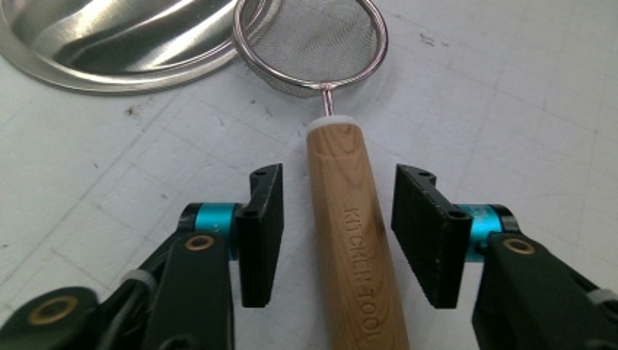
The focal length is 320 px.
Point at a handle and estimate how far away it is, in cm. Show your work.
Location: (359, 285)
Opposite edges: (319, 241), (384, 230)
Apparent size = √((384 − 319)² + (241 − 230)²) = 66 px
Actual size ≈ 2.1 cm
Depth = focal length × actual size ÷ apparent size = 320 × 2.1 ÷ 66 = 10.2 cm
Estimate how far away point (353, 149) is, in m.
0.113
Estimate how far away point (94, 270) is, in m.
0.109
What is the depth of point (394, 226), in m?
0.099
